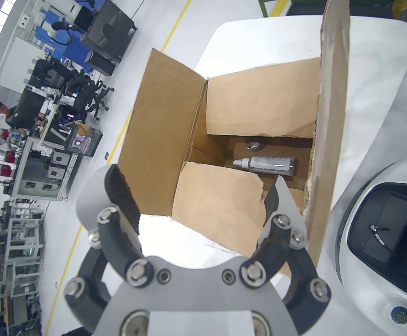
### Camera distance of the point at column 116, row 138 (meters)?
2.289 m

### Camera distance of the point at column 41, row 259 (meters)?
3.292 m

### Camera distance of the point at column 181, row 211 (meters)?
0.299 m

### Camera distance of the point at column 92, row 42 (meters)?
2.578 m

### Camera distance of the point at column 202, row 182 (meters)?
0.278 m

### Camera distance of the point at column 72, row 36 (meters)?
2.966 m

